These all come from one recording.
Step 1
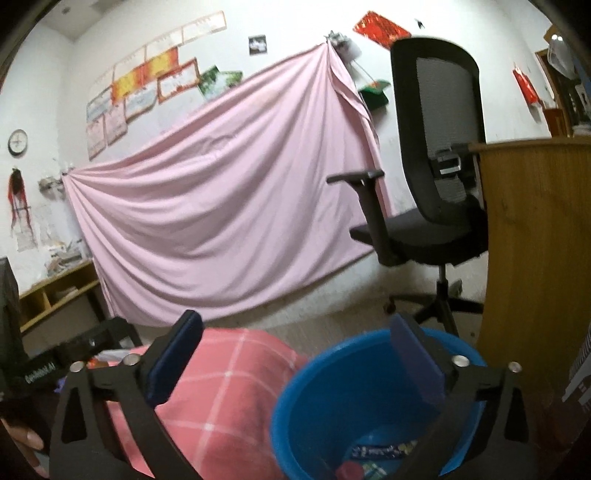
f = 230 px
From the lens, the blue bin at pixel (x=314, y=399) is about 10.9 inches away.
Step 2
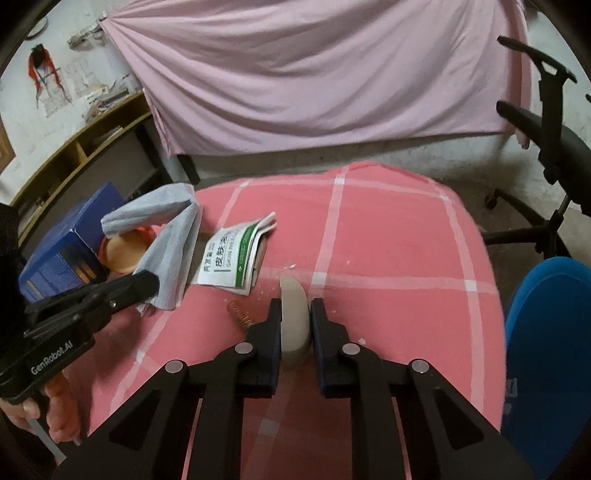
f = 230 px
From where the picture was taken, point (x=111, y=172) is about 38.9 inches away.
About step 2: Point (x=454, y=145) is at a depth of 28.5 inches.
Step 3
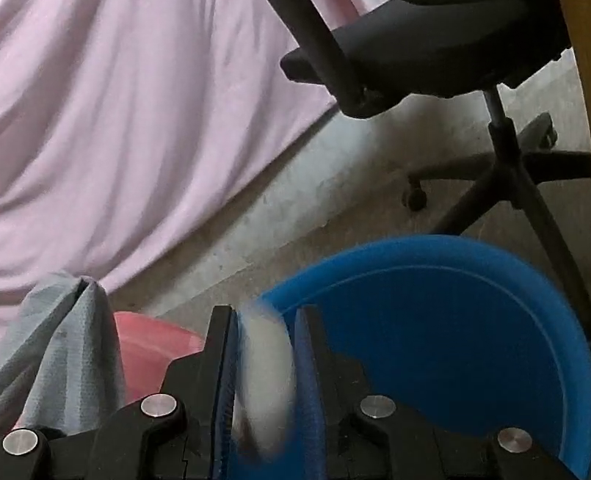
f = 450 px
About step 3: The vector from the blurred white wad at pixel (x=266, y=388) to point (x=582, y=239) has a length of 34.4 inches.
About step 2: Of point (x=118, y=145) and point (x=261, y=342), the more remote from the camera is point (x=118, y=145).
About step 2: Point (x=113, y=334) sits 5.5 inches from the camera.
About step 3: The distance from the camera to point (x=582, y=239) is 29.8 inches.
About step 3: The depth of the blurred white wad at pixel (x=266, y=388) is 4.0 inches.
